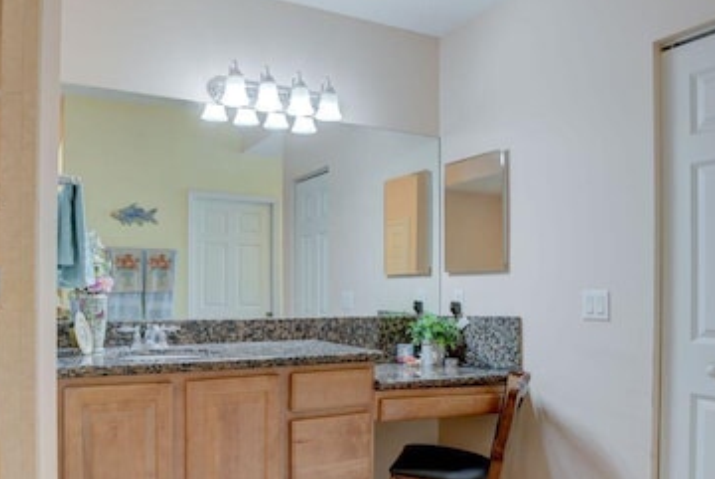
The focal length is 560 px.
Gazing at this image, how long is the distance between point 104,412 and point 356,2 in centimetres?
211

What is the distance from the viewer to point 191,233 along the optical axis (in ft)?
8.06

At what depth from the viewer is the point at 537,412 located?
252 centimetres

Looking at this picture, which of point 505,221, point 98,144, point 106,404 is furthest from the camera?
point 505,221

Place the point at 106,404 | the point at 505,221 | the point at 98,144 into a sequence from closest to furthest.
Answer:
the point at 106,404, the point at 98,144, the point at 505,221

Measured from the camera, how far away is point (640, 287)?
216 centimetres

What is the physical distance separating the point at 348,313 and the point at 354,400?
28.6 inches

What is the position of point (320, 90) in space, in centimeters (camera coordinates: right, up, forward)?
(-19, 70, 276)

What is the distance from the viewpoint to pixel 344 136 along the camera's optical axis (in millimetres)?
2881

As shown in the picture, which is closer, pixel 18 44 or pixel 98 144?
pixel 18 44

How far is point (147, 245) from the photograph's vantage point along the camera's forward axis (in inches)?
91.7

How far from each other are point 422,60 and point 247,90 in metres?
1.01

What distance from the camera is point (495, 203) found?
2.77 m

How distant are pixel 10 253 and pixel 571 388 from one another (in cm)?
211

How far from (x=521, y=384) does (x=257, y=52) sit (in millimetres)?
1830

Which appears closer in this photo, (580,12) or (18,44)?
(18,44)

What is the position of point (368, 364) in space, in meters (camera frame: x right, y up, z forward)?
(0.03, -0.49, 2.18)

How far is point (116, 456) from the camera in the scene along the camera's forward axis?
165 centimetres

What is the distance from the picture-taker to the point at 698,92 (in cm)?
211

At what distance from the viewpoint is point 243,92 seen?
2539 millimetres

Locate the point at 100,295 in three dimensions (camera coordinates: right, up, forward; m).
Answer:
(-0.98, -0.21, 2.03)

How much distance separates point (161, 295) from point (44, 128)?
109 cm

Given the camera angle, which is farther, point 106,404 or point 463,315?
point 463,315
